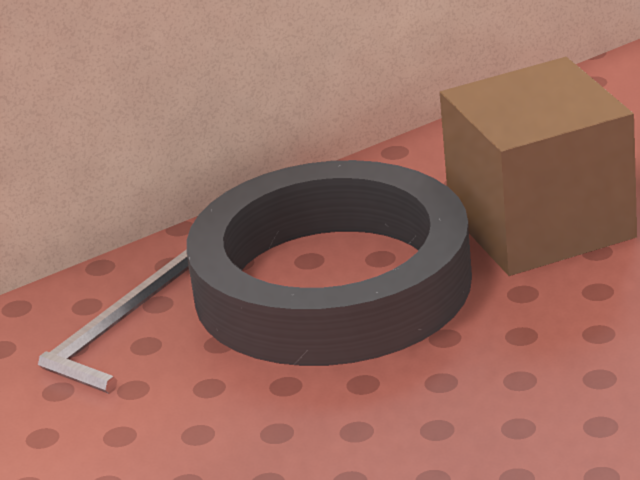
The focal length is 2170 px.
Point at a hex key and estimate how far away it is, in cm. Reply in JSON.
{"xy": [102, 325], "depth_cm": 78.7}
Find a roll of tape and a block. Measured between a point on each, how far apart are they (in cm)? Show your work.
Roll of tape: pixel (333, 311), depth ≈ 74.7 cm
Block: pixel (541, 164), depth ≈ 77.7 cm
Gap across the image ≈ 9.1 cm
Depth gap = 77.7 - 74.7 = 3.0 cm
Total distance = √(gap across the image² + depth gap²) = √(9.1² + 3.0²) = 9.6 cm
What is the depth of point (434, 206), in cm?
79.7
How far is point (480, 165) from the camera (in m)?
0.79
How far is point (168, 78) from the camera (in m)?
0.82
